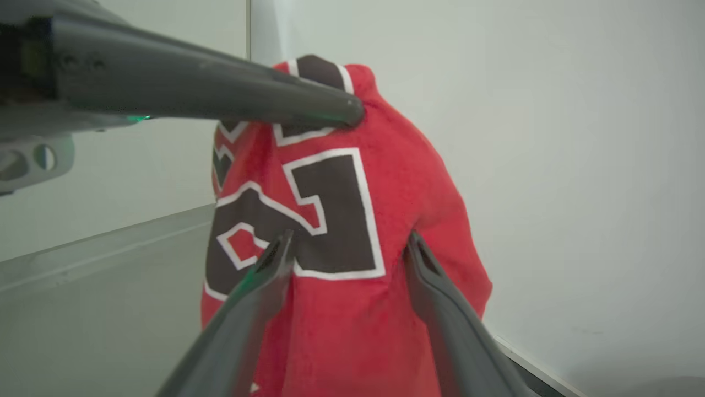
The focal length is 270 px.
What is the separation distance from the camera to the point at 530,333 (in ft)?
1.865

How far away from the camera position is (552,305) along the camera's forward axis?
20.49 inches

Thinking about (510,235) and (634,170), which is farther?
(510,235)

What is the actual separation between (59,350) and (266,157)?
53.1cm

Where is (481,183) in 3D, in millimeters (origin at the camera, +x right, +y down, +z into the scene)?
(267, -77, 550)

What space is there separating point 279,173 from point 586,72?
0.516 meters

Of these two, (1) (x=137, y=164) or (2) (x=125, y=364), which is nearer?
(2) (x=125, y=364)

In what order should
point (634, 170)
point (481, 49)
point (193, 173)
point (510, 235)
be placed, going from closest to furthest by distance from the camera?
point (634, 170) < point (481, 49) < point (510, 235) < point (193, 173)

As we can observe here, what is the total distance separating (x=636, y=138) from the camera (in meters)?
0.366

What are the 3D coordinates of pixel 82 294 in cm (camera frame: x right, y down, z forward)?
(-51.7, 14.3, 48.7)

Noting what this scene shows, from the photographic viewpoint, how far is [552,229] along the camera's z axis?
48.2 centimetres

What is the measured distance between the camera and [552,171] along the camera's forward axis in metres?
0.456

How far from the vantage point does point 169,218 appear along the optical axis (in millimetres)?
644

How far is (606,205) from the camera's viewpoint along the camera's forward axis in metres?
0.415

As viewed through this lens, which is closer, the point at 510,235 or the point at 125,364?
the point at 125,364

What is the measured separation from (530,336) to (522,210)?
0.940 feet

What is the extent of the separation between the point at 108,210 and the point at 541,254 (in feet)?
2.916

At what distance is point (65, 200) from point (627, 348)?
1.040 meters

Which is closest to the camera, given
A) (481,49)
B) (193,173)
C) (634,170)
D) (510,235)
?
(634,170)

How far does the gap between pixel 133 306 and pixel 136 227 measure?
7.70 inches

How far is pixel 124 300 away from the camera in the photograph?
0.503m

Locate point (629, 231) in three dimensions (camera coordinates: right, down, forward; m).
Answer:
(0.440, 0.017, 0.403)

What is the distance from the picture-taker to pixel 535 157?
46.7 centimetres
